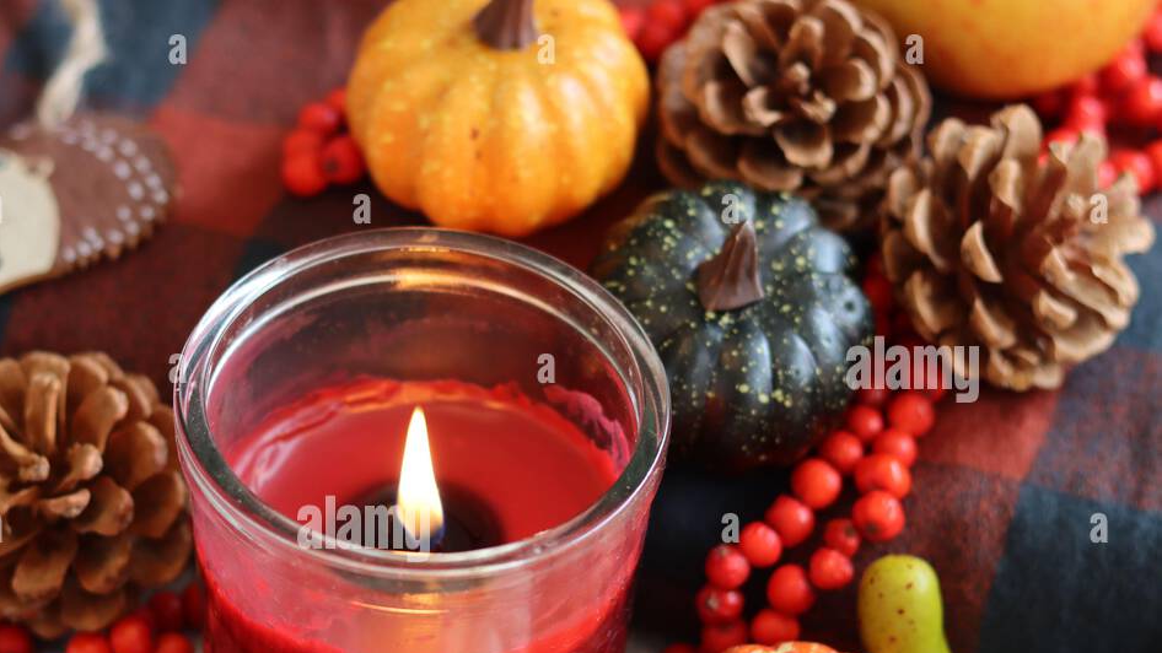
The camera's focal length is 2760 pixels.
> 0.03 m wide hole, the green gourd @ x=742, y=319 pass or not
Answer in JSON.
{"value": false}
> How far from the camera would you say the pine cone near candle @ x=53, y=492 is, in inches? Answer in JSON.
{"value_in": 18.6}
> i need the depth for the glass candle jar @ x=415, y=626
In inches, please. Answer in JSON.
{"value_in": 16.7}
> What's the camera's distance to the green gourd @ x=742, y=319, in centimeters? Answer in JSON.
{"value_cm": 46.9}
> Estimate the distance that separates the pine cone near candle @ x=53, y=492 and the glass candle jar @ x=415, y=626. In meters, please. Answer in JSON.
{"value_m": 0.081}
